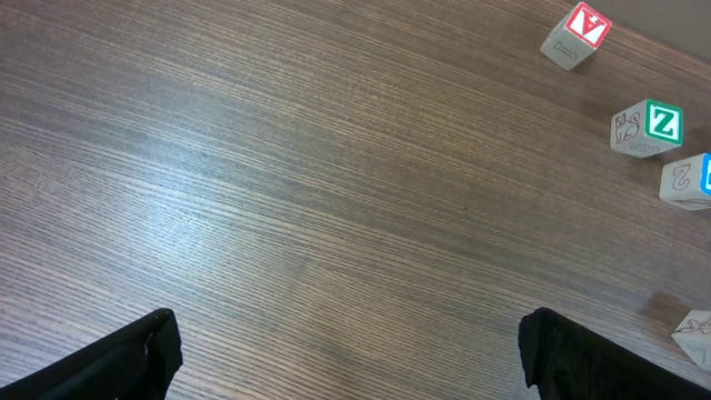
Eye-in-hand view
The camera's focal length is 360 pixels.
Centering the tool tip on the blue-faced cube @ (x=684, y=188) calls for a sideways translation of 23.8 centimetres to the right.
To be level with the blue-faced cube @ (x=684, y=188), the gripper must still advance 16.7 centimetres.
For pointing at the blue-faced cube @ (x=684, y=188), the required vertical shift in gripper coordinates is down.
